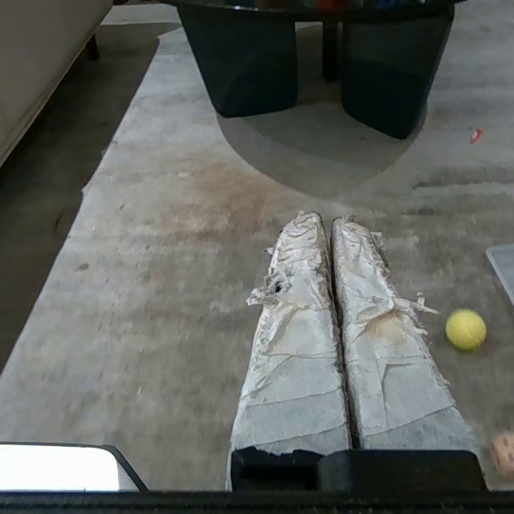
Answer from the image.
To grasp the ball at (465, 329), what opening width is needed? 2.6 inches
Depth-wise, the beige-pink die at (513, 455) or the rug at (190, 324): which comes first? the beige-pink die
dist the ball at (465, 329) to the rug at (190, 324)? 19.5 inches
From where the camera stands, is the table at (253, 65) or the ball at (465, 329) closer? the ball
